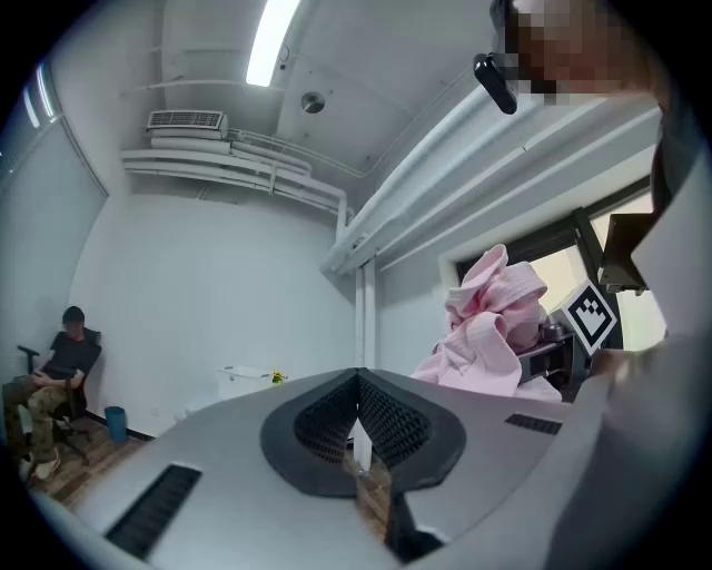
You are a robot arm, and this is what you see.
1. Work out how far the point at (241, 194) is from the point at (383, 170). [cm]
About 183.4 centimetres apart.
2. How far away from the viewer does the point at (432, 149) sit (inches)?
The point at (432, 149) sits about 29.9 inches away.
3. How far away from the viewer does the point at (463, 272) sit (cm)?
114.4 centimetres from the camera.
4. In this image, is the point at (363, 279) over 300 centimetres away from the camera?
nope
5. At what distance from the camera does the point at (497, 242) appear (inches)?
It's roughly 35.7 inches from the lens.
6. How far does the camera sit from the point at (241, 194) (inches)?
I'd say 67.4 inches.
